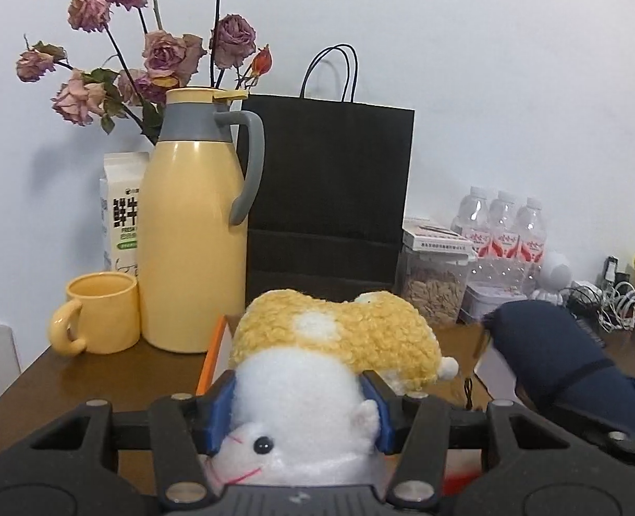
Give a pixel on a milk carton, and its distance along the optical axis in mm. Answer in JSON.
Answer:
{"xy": [121, 216], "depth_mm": 479}

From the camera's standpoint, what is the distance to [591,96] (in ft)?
2.076

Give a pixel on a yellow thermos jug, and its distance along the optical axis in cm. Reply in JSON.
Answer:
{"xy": [193, 248], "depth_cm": 41.6}

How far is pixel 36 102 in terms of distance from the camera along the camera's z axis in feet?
1.915

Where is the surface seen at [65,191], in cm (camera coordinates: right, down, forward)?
(-48.5, -13.7, 63.4)

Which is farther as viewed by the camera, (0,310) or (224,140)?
(0,310)

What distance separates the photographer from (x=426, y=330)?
0.572ft

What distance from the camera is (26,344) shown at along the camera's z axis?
2.323 ft

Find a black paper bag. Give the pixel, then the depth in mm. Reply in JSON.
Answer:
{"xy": [330, 196], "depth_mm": 560}

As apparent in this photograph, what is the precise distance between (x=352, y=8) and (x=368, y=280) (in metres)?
0.473

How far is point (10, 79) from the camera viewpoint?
562 mm

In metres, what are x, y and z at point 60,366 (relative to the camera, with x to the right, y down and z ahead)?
(-0.297, 0.122, 0.367)

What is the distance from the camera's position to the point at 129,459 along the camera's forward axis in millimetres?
259

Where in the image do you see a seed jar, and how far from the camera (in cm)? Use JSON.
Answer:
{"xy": [434, 283], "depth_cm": 58.1}

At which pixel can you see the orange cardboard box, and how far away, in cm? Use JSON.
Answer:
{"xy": [212, 360], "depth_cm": 30.3}

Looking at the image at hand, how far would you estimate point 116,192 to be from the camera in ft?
1.538

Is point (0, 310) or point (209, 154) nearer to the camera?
point (209, 154)

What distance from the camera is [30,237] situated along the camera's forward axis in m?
0.650

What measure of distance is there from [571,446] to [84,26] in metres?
0.626

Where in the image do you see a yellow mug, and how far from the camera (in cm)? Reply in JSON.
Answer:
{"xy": [100, 320], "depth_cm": 40.0}

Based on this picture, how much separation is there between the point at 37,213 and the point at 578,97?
114.3 cm

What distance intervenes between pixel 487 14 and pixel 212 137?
22.89 inches

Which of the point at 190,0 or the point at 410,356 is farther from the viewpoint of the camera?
the point at 190,0
